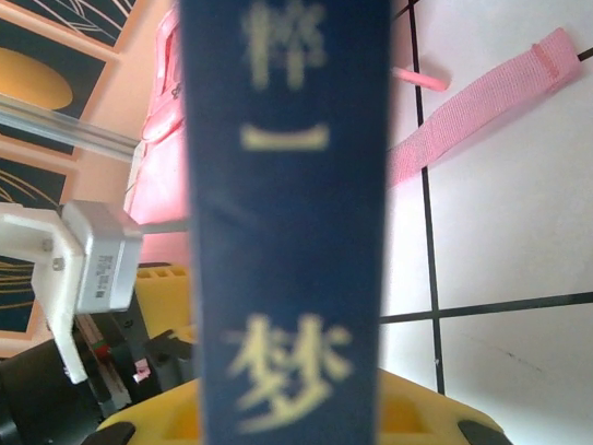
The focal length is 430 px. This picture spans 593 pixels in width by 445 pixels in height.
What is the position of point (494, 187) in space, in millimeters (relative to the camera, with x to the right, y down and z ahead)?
(93, -16, 204)

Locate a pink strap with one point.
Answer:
[481,103]

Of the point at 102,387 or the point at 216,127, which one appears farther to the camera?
the point at 102,387

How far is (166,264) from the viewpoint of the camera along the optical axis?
295 millimetres

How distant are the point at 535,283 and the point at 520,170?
51 mm

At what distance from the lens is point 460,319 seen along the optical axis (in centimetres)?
20.2

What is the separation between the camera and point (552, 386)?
0.541 feet

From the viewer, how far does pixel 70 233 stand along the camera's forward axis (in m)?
0.181

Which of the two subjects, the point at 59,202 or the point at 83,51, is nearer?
the point at 83,51

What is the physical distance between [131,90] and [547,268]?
744 mm

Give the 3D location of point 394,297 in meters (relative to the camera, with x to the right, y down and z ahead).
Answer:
(0.053, 0.041, 0.236)

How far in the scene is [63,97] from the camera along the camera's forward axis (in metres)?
0.783

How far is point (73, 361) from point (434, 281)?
0.177m

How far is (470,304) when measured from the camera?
20.0 centimetres

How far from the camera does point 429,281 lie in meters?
0.220

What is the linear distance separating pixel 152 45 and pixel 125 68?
8.2cm

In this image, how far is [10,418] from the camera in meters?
0.188

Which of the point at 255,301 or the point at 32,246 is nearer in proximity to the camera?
the point at 255,301
